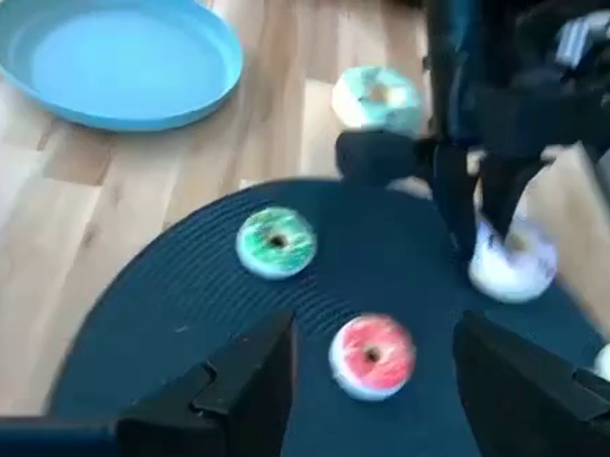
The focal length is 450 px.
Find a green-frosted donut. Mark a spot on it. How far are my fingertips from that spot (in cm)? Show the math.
Where the fingertips would meet: at (383, 332), depth ≈ 11.0 cm
Green-frosted donut: at (275, 234), depth ≈ 30.3 cm
Ahead = object depth − fingertip depth = 30.3 − 11.0 = 19.3 cm
Right of the fingertips ≈ -5.5 cm
Down from the fingertips ≈ -3.2 cm
Total distance = √(ahead² + right² + down²) = √(19.3² + (-5.5)² + (-3.2)²) = 20.3 cm
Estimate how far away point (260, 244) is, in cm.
29.5
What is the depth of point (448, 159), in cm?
28.8
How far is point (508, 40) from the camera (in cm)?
26.3
